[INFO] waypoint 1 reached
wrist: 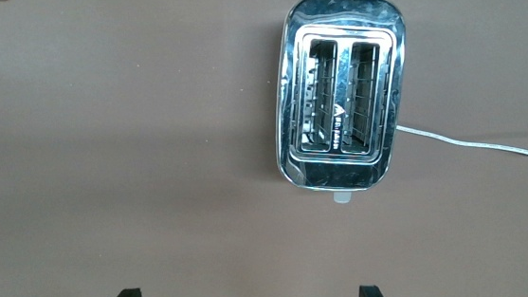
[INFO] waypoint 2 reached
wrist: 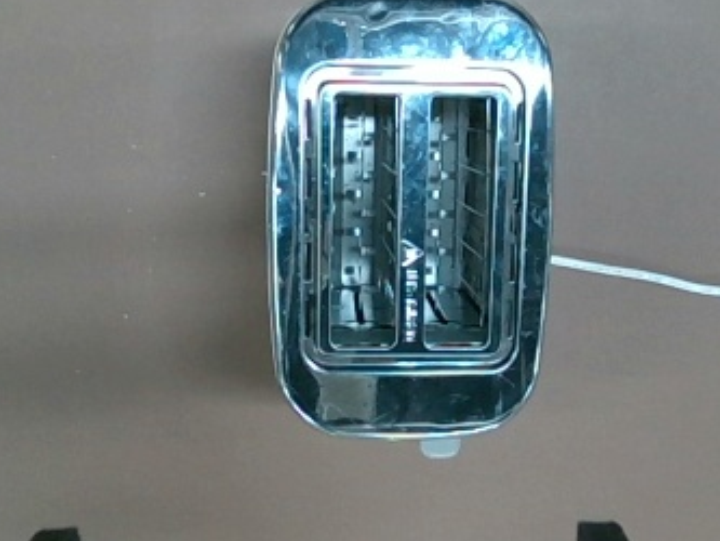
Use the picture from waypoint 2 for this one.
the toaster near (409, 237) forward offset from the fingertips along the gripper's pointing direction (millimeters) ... 291
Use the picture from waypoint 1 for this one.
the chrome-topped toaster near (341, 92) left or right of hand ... right
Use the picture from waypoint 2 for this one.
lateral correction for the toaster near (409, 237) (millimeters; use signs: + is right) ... 26
